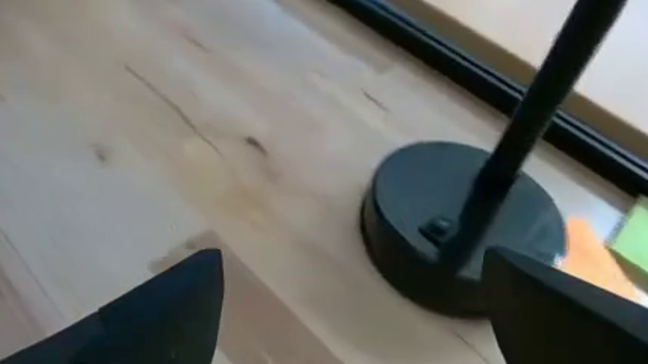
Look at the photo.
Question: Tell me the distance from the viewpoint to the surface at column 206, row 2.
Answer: 47 centimeters

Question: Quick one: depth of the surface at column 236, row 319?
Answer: 26 centimeters

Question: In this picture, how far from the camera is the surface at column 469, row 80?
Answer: 45 centimeters

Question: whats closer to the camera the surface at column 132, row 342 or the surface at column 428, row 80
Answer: the surface at column 132, row 342

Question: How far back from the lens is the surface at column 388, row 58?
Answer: 46 centimeters

